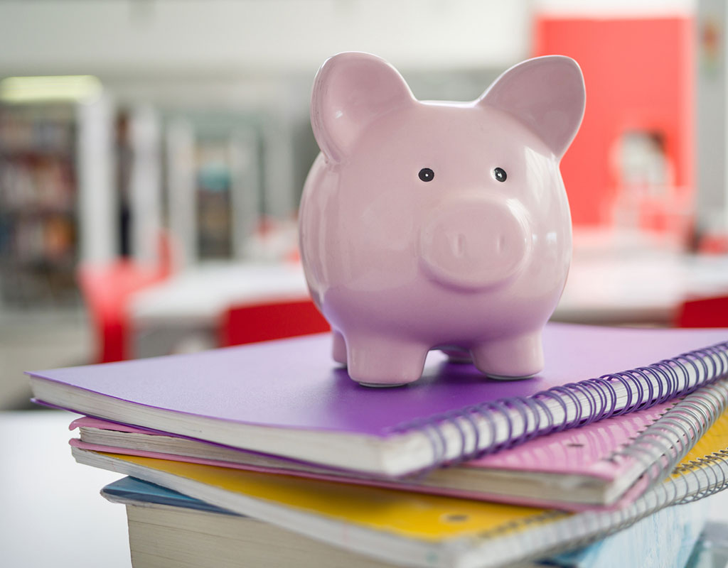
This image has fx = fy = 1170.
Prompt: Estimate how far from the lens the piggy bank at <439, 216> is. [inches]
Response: 18.8 inches.

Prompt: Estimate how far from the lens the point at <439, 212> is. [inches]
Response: 18.8 inches.

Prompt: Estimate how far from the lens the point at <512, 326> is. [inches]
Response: 19.6 inches.

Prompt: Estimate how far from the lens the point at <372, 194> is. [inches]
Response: 19.2 inches.

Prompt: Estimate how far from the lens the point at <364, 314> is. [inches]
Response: 19.5 inches.

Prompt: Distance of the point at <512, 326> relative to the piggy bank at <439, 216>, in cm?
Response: 5.9 centimeters.

